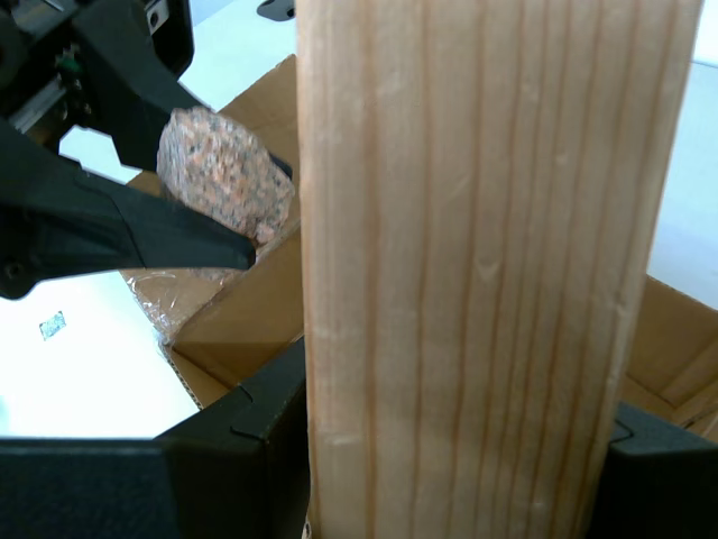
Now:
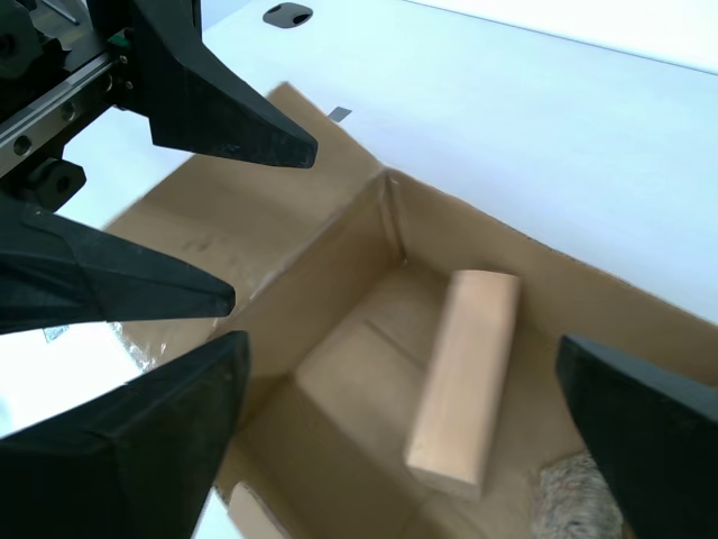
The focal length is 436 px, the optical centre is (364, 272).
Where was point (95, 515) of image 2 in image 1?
on the gripper
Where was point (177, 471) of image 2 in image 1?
on the gripper
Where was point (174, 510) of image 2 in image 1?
on the gripper
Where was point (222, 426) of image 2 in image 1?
on the gripper
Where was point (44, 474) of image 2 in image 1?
on the gripper
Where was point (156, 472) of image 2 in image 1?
on the gripper
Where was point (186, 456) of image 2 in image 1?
on the gripper
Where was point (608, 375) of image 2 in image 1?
on the gripper
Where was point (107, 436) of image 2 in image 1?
on the gripper
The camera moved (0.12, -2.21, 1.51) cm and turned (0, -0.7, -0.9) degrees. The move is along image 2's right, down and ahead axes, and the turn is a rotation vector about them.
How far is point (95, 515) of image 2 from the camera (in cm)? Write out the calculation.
In image 1: it moves with the camera, so can't triangulate
Estimated depth ≈ 5.5 cm
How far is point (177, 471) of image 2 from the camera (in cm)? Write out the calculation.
In image 1: it moves with the camera, so can't triangulate
Estimated depth ≈ 7.3 cm
